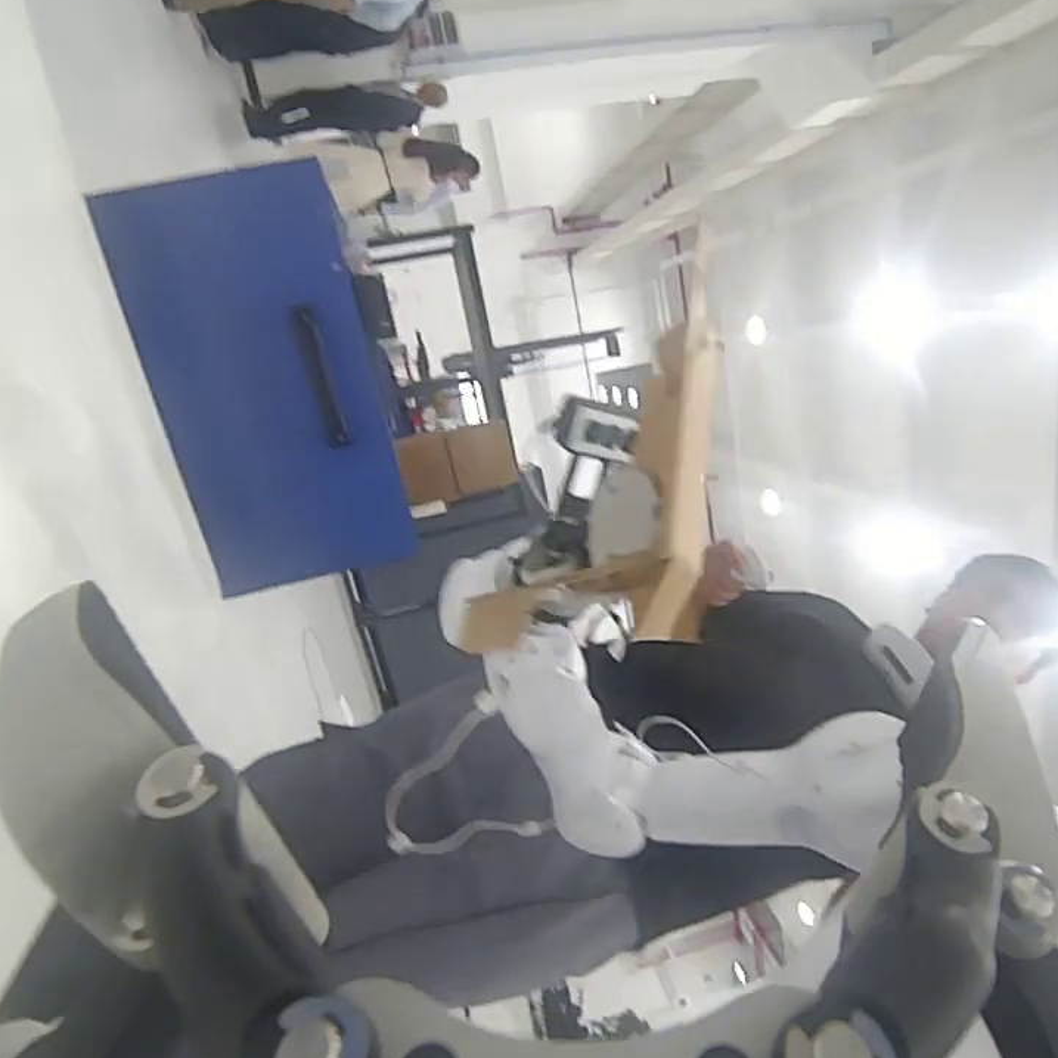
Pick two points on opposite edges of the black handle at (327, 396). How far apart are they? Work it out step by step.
Real span ≈ 13.6 cm
Opposite edges: (302, 306), (341, 446)
Apparent span = √((341 - 302)² + (446 - 306)²) = 145 px
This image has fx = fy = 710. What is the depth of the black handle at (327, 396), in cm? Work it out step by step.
Distance = focal length × real span / apparent span = 710 × 13.6 / 145 = 66.6 cm
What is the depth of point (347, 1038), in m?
0.06
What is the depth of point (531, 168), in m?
7.03
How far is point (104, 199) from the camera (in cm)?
60.7
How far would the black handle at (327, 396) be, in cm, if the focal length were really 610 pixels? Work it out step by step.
Distance = focal length × real span / apparent span = 610 × 13.6 / 145 = 57.2 cm
